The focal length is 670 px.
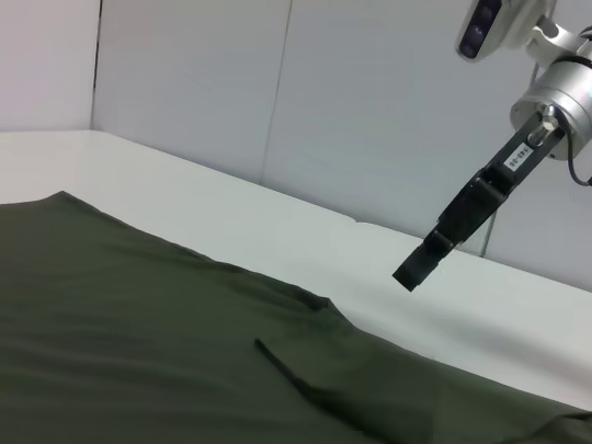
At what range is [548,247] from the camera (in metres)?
0.86

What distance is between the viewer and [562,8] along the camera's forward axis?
80.5cm

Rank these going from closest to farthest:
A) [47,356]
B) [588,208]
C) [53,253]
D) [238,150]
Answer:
[47,356] → [53,253] → [588,208] → [238,150]

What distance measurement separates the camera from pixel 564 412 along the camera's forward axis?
0.49 m

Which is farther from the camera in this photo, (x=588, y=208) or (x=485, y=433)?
(x=588, y=208)

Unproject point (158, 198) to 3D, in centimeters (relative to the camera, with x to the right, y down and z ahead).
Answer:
(-18.2, -3.0, 88.2)

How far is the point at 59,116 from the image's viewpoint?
115.0 cm

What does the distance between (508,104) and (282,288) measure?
1.340 ft

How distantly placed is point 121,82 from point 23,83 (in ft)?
0.53

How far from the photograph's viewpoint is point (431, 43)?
0.89m

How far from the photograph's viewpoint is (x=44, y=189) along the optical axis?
0.83m

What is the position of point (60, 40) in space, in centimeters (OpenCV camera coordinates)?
(-38.5, -29.8, 110.7)

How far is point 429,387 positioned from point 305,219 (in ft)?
1.45

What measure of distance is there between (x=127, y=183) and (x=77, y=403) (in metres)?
0.55

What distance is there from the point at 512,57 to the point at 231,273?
1.484ft

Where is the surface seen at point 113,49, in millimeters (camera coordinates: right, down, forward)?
(-314, -296, 1160)

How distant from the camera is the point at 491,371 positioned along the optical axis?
0.57 meters

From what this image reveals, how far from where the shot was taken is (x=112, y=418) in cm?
40.7

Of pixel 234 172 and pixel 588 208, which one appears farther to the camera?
pixel 234 172

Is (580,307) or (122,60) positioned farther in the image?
(122,60)

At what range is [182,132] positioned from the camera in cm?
112.3

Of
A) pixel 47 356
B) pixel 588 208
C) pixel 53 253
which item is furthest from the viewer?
pixel 588 208

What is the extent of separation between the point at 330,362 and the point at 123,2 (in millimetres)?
833
